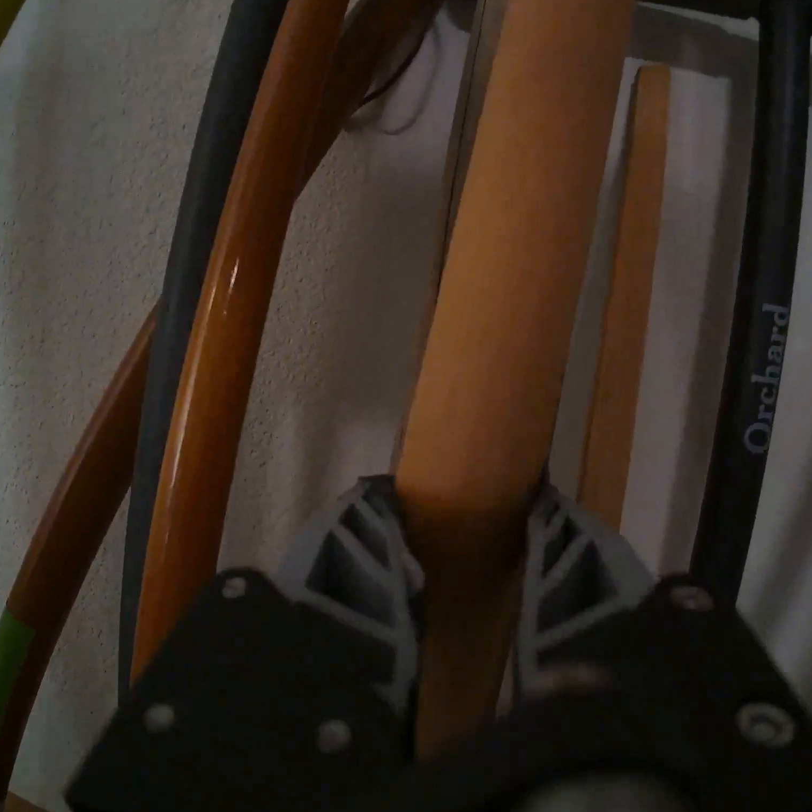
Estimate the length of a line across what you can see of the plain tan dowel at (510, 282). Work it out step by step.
Actual size: about 2.8 cm
Edges: (444, 269), (579, 296)
Size in pixels = sqrt((579 - 444)^2 + (296 - 269)^2) = 138 px
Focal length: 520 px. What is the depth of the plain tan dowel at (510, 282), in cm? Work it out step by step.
Depth = focal length * actual size / size in pixels = 520 * 2.8 / 138 = 10.6 cm
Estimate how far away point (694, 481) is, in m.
0.316
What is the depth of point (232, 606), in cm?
7.1
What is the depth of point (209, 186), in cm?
20.4
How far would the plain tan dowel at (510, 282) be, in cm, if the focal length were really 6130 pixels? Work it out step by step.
Depth = focal length * actual size / size in pixels = 6130 * 2.8 / 138 = 124.4 cm
